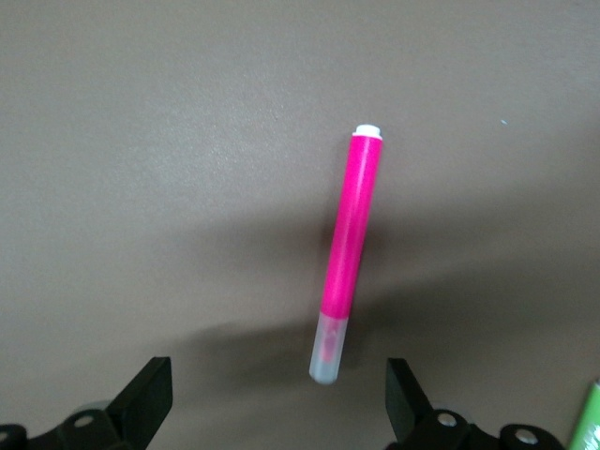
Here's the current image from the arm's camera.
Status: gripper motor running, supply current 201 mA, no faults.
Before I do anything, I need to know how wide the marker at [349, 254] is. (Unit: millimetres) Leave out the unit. 15
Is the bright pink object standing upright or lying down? Lying down
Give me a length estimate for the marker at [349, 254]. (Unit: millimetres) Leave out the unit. 132
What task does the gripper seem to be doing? Reaching to pick up a marker
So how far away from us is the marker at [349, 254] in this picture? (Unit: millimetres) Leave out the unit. 175
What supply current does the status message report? 201 mA
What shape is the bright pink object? A long, thin cylinder
